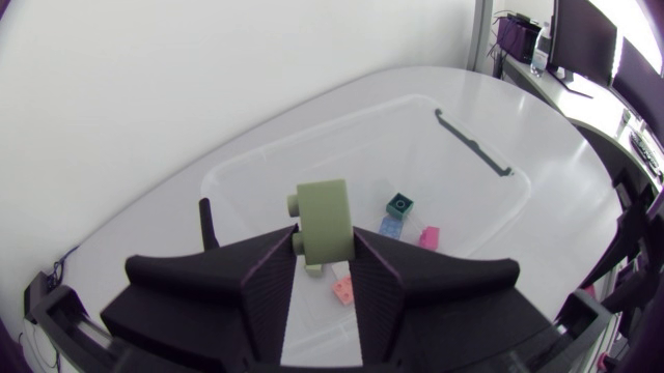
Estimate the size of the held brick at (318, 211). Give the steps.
Actual size ~ 3.3 cm
Opposite edges: (315, 183), (326, 262)
Size in pixels = sqrt((326 - 315)**2 + (262 - 183)**2) = 80 px
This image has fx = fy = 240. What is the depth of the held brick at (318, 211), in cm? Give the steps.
Depth = focal length * actual size / size in pixels = 240 * 3.3 / 80 = 9.9 cm
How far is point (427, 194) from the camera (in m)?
0.335
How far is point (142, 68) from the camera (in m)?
0.330
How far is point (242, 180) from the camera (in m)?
0.233
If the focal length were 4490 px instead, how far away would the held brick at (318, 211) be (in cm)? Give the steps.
Depth = focal length * actual size / size in pixels = 4490 * 3.3 / 80 = 185.2 cm
